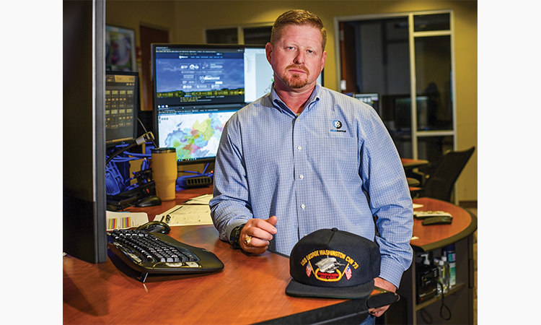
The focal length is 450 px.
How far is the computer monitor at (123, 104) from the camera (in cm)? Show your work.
Edge pixels: (121, 71), (121, 142)
True size ≈ 33.0 cm
Size in pixels = 142 - 71 = 71 px
Distance from the camera = focal length * true size / size in pixels = 450 * 33.0 / 71 = 209.2 cm
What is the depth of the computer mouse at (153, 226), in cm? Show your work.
Edge pixels: (138, 226), (170, 231)
True size ≈ 10.1 cm
Size in pixels = sqrt((170 - 138)^2 + (231 - 226)^2) = 32 px
Distance from the camera = focal length * true size / size in pixels = 450 * 10.1 / 32 = 142.0 cm
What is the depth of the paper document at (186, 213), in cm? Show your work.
Edge pixels: (153, 219), (211, 217)
True size ≈ 22.1 cm
Size in pixels = sqrt((211 - 153)^2 + (219 - 217)^2) = 58 px
Distance from the camera = focal length * true size / size in pixels = 450 * 22.1 / 58 = 171.5 cm
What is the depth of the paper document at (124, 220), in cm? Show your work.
Edge pixels: (106, 220), (148, 219)
True size ≈ 15.6 cm
Size in pixels = sqrt((148 - 106)^2 + (220 - 219)^2) = 42 px
Distance from the camera = focal length * true size / size in pixels = 450 * 15.6 / 42 = 167.1 cm
